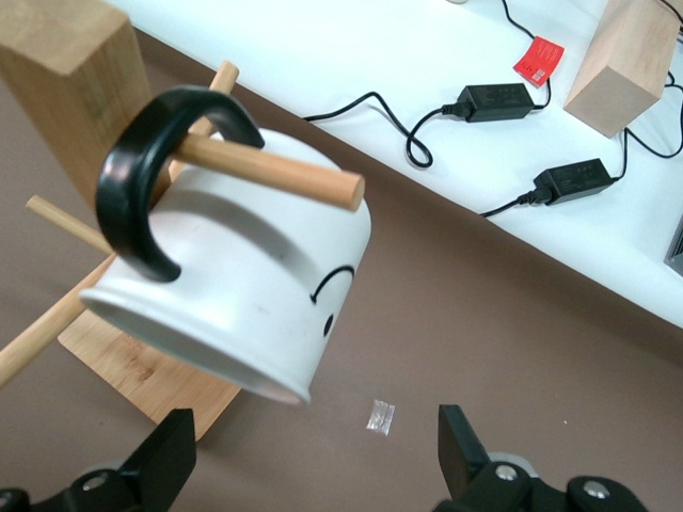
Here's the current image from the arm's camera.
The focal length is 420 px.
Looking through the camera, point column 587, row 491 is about 95 mm away.
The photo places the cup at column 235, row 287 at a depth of 133 mm.
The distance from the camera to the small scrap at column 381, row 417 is 414 mm.
